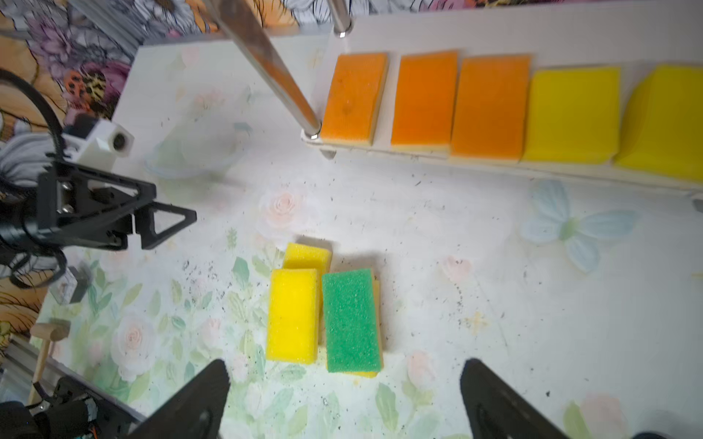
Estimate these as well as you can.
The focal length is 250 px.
Please report the left/right offset of the yellow sponge at pixel (x=293, y=316) from the gripper.

left 2.9 inches

Give the straight-line distance between the green-topped sponge at pixel (x=352, y=319) and the tool tip.

8.9 inches

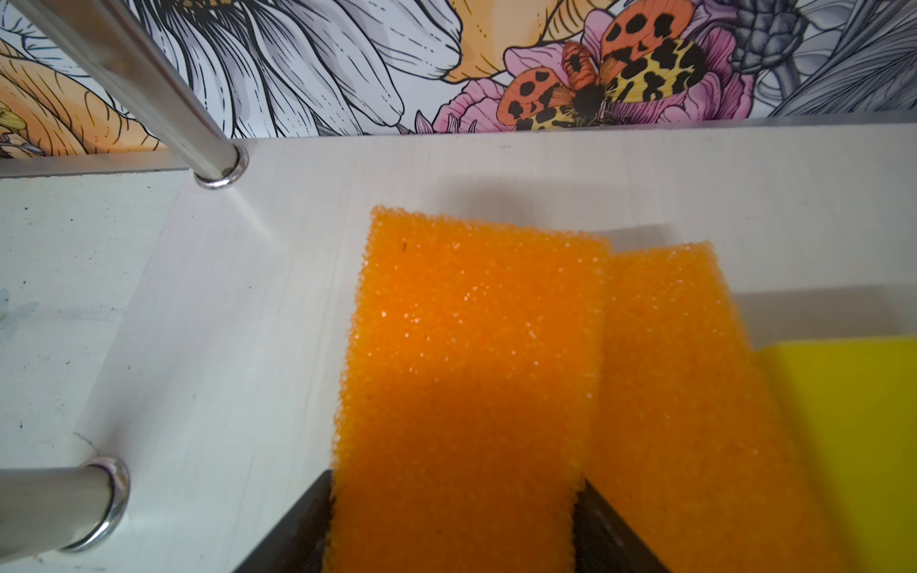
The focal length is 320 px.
Give the straight-line distance between the orange sponge at pixel (x=467, y=347) and the tool tip.

1.6 inches

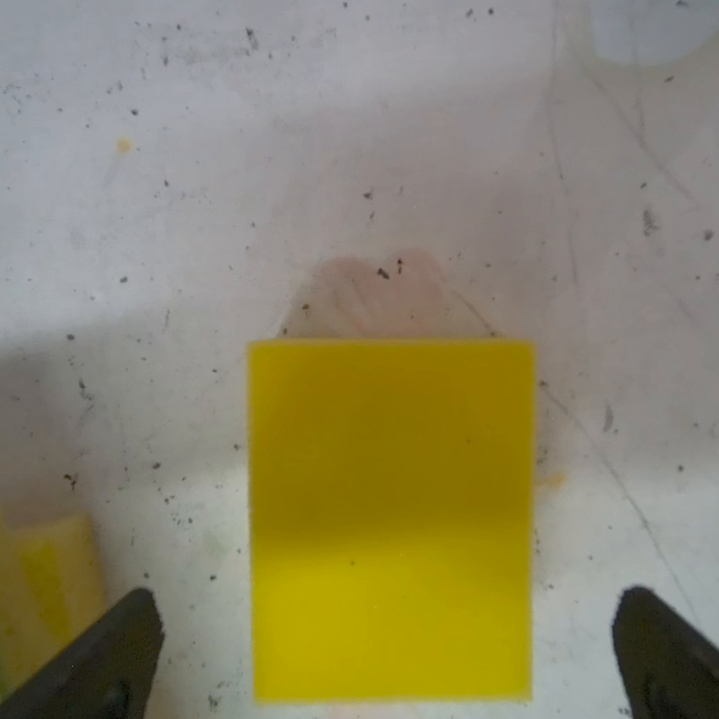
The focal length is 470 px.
Give the straight-line distance between the lone yellow sponge at pixel (x=391, y=520) and the tool tip.

0.9 inches

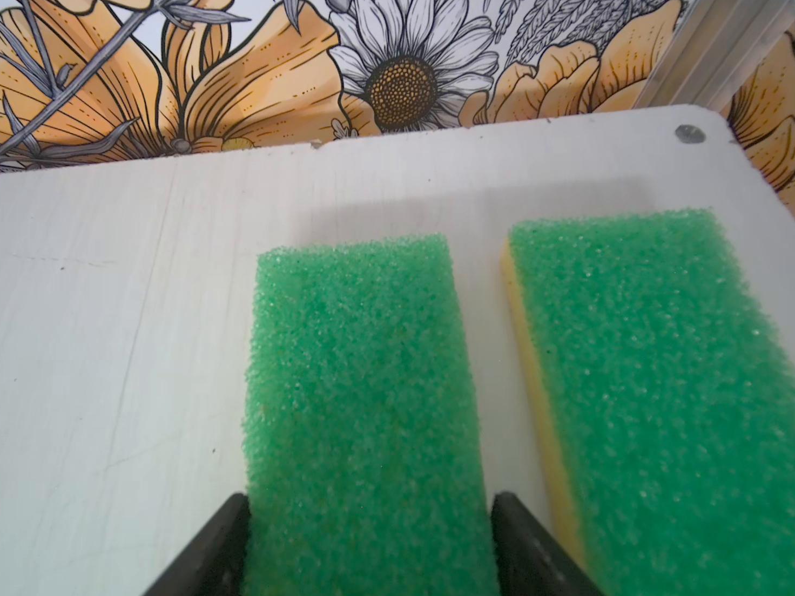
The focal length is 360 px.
Give the straight-line distance between the green-topped sponge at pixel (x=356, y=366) and the tool tip.

1.4 inches

